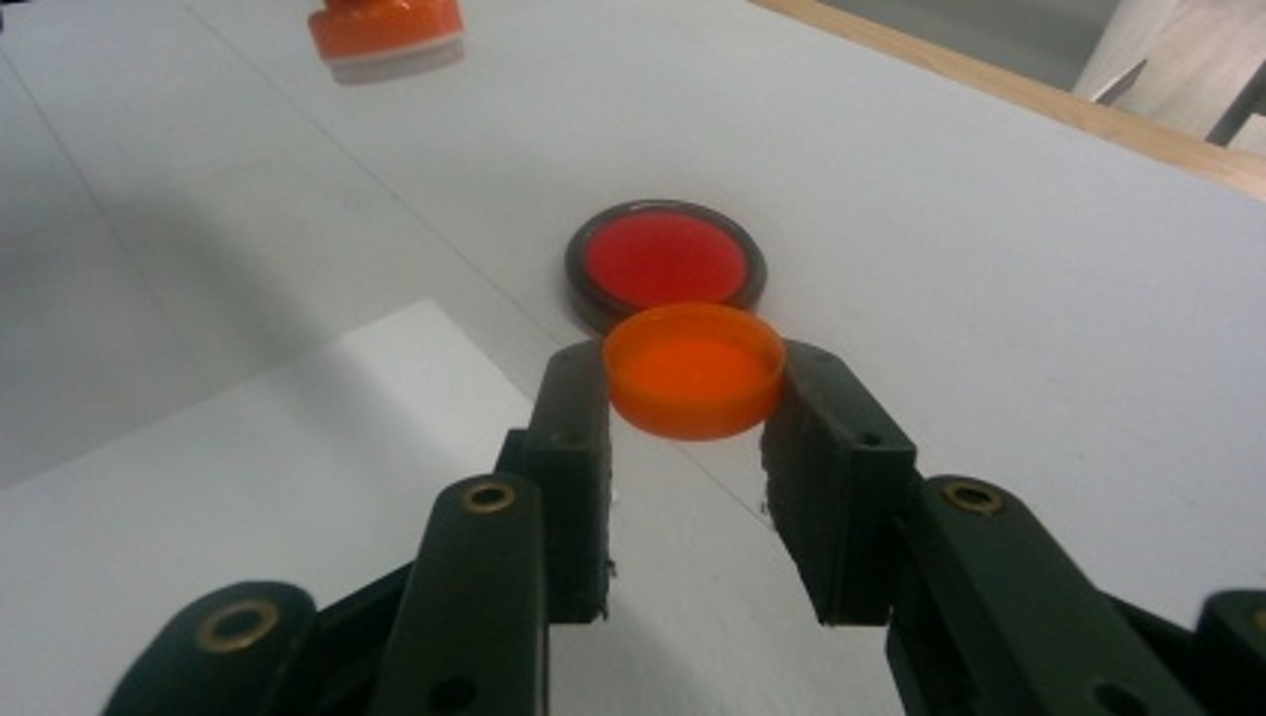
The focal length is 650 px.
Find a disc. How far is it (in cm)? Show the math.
Position in the image: (667, 258)
Edge pixels: (569, 274), (757, 244)
Apparent size = √((757 − 569)² + (274 − 244)²) = 190 px
Actual size ≈ 6.7 cm
Depth = focal length × actual size ÷ apparent size = 650 × 6.7 ÷ 190 = 22.9 cm
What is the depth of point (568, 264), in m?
0.218
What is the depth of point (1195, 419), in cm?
19.9
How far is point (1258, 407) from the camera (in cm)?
20.3
